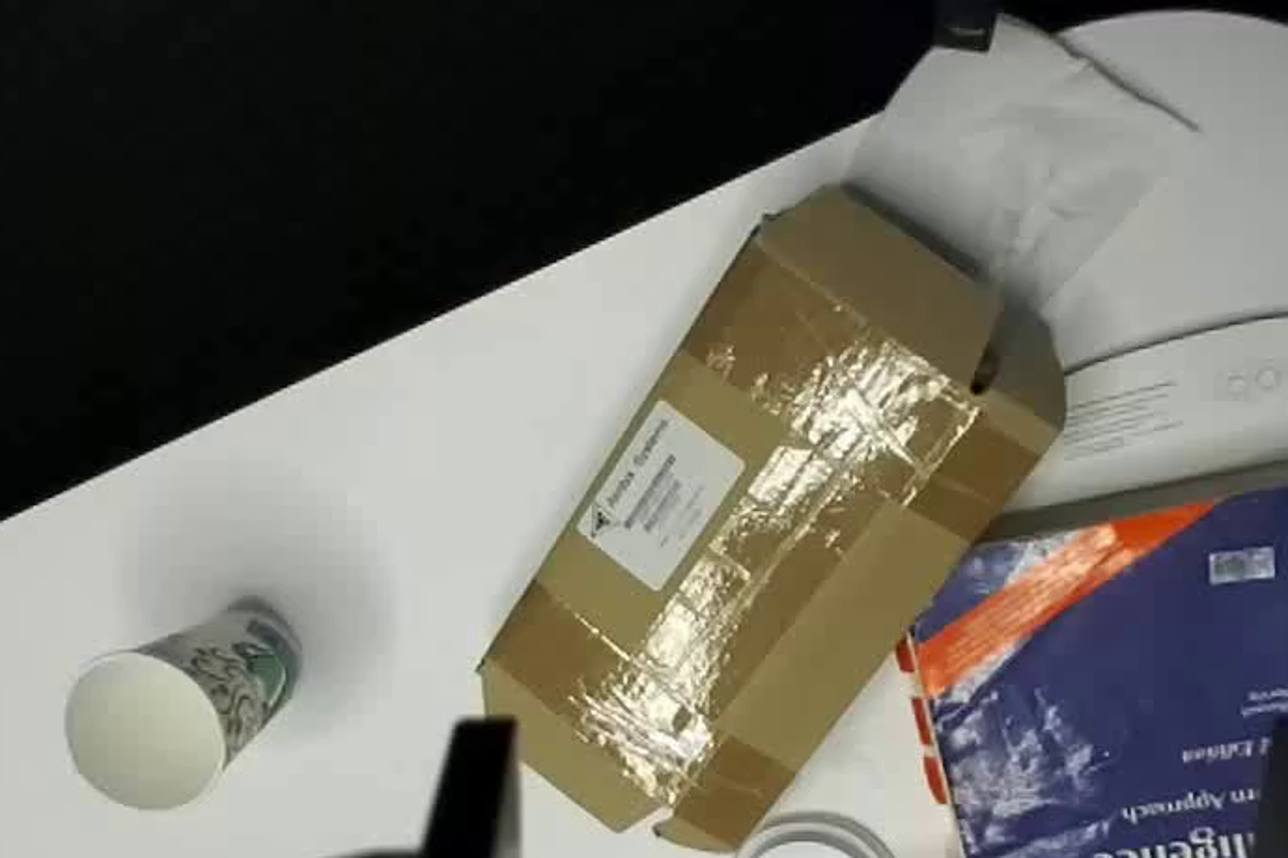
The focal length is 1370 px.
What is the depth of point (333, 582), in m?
0.744
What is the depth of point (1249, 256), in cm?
58.8
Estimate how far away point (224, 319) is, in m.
1.580
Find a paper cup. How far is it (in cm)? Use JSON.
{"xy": [180, 696], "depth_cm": 66.0}
